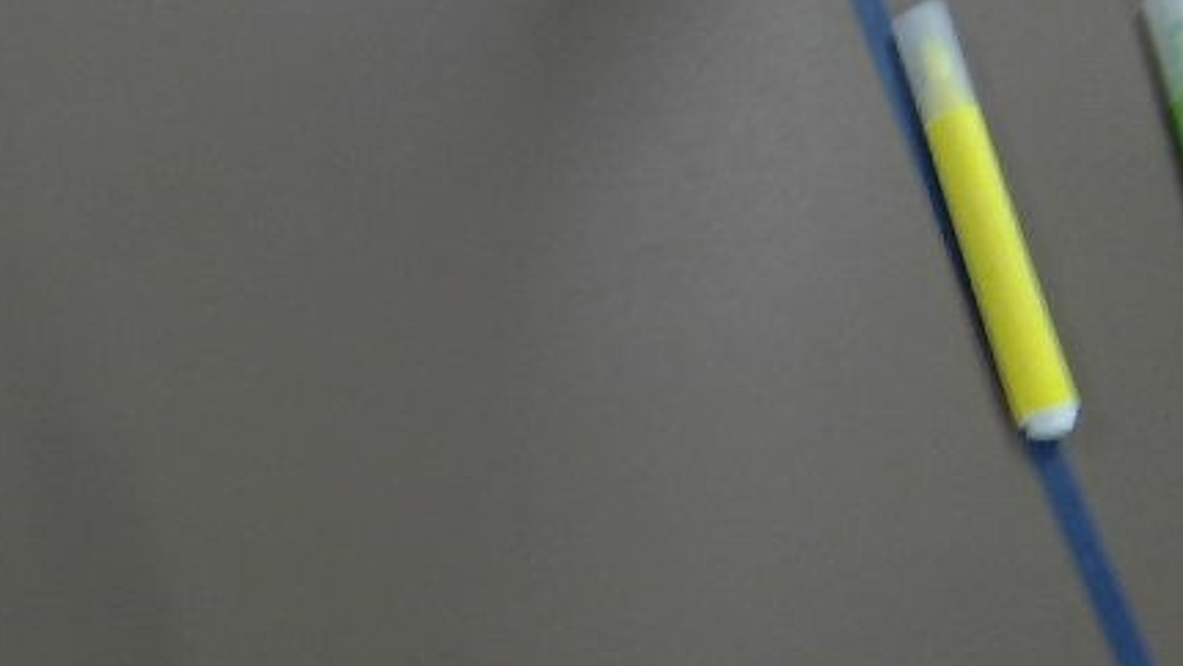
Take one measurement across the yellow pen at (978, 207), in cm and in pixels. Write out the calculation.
Actual size ≈ 13.5 cm
Edge pixels: (911, 8), (1056, 439)
Size in the image = √((1056 - 911)² + (439 - 8)²) = 455 px
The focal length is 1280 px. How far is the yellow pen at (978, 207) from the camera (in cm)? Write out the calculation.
Depth = focal length × actual size / size in the image = 1280 × 13.5 / 455 = 38.0 cm
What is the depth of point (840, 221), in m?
0.37
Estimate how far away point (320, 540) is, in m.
0.34
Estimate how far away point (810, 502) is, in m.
0.35
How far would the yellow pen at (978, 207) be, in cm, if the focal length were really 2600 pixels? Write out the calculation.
Depth = focal length × actual size / size in the image = 2600 × 13.5 / 455 = 77.1 cm
